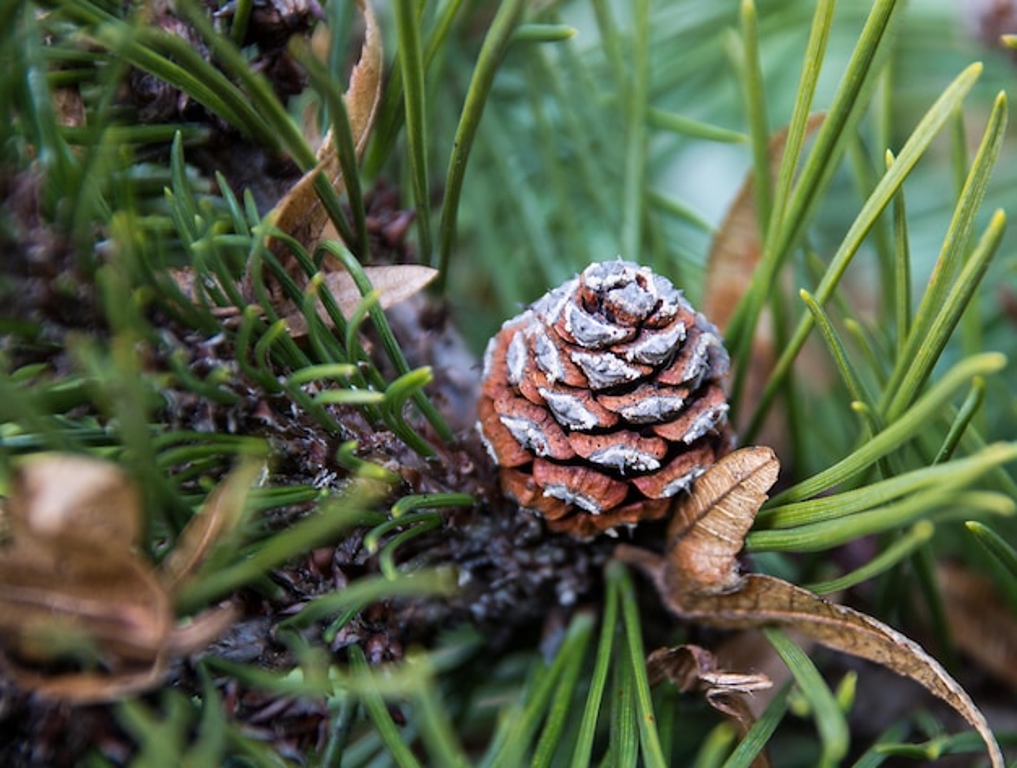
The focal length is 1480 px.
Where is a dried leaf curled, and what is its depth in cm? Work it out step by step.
Position in the image: (718, 518)
Opposite edges: (684, 583), (761, 447)
Size in pixels = sqrt((761 - 684)^2 + (583 - 447)^2) = 156 px
Actual size ≈ 2.2 cm
Distance = focal length * actual size / size in pixels = 1480 * 2.2 / 156 = 20.9 cm
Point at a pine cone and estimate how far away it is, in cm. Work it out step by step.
Position in the image: (603, 400)
Opposite edges: (548, 523), (665, 280)
Size in pixels = sqrt((665 - 548)^2 + (523 - 280)^2) = 270 px
Actual size ≈ 3.8 cm
Distance = focal length * actual size / size in pixels = 1480 * 3.8 / 270 = 20.8 cm
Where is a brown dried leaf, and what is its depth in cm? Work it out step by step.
Position in the image: (351, 296)
Opposite edges: (286, 319), (436, 270)
Size in pixels = sqrt((436 - 286)^2 + (319 - 270)^2) = 158 px
Actual size ≈ 2.2 cm
Distance = focal length * actual size / size in pixels = 1480 * 2.2 / 158 = 20.6 cm
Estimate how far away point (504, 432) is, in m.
0.215
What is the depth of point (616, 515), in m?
0.216
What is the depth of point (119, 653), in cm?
16.8
